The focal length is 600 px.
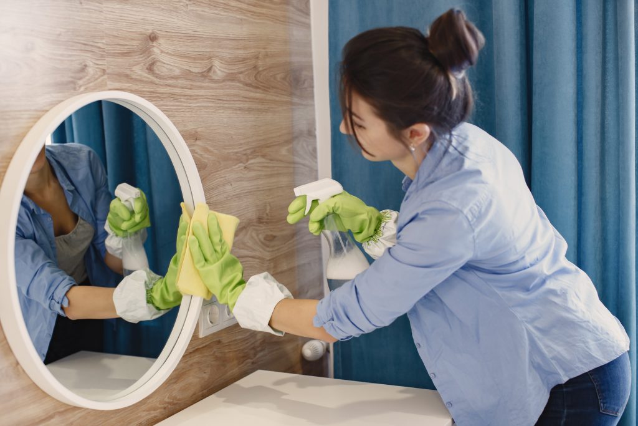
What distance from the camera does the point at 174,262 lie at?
1.21m

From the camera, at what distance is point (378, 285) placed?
3.30ft

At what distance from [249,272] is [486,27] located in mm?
840

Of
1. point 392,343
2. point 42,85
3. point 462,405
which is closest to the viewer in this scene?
point 42,85

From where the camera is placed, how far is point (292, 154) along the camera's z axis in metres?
1.66

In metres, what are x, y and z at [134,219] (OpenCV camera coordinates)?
(-0.35, 0.01, 1.15)

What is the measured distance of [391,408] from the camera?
4.08 ft

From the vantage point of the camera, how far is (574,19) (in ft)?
4.39

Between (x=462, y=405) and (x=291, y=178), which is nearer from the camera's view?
(x=462, y=405)

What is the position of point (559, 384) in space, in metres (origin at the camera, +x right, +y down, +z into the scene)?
(0.44, 0.31, 1.09)

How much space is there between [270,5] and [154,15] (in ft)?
1.47

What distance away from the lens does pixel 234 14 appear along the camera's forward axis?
1421mm

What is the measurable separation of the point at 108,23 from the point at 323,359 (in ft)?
3.83

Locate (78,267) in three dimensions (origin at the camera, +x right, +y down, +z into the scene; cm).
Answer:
(-42, 9, 104)

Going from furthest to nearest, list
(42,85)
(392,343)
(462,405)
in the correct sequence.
(392,343), (462,405), (42,85)

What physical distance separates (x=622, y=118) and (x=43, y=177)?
118 cm

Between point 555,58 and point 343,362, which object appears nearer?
point 555,58

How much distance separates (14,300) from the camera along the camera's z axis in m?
0.90

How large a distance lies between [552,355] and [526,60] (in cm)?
73

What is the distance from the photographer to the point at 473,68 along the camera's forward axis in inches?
57.9

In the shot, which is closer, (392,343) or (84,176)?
(84,176)

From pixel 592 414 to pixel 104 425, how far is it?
2.91ft

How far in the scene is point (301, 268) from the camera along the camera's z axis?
1.72 meters
